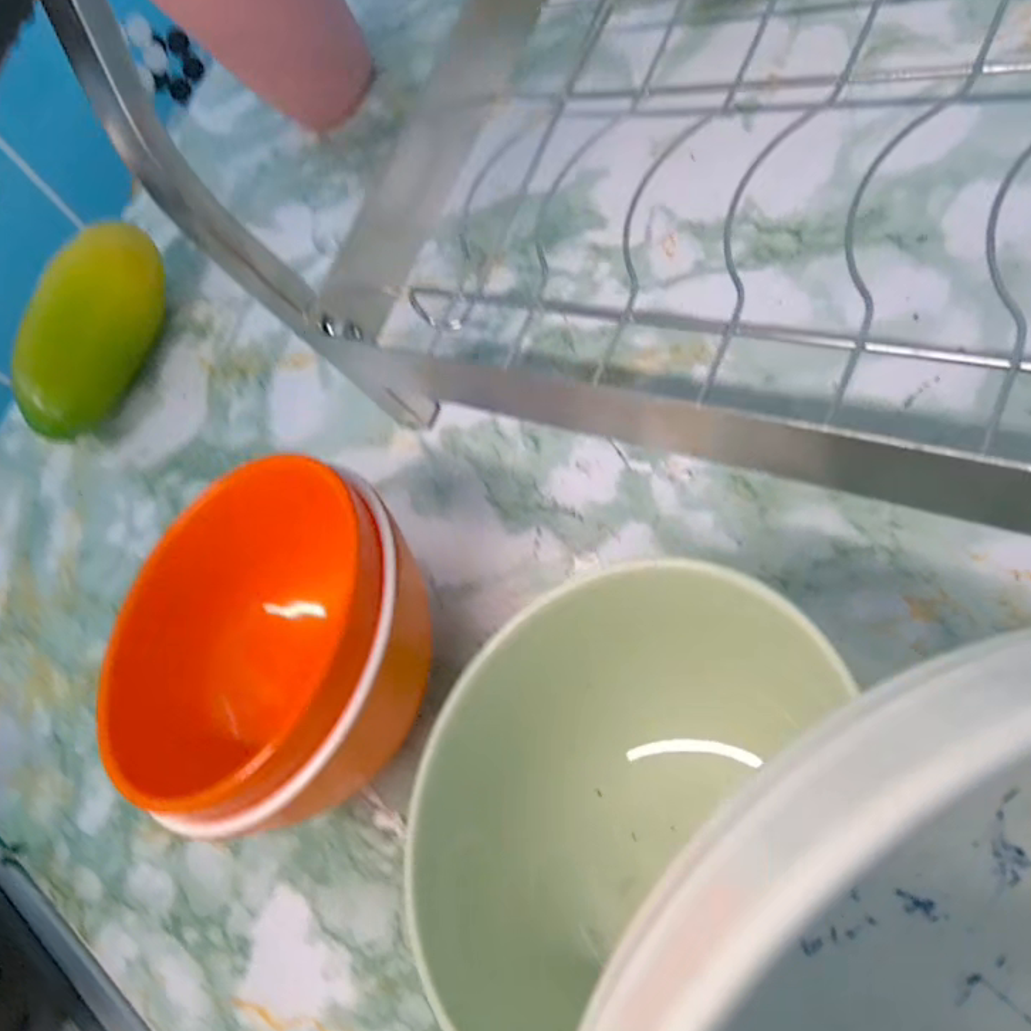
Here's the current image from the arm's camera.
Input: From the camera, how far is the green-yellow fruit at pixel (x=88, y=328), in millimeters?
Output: ~500 mm.
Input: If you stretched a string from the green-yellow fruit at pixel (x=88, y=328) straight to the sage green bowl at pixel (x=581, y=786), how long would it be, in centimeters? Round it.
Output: ~39 cm.
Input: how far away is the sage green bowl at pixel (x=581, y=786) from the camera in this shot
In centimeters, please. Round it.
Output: ~26 cm.
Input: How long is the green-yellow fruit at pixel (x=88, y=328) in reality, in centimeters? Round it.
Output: ~12 cm.
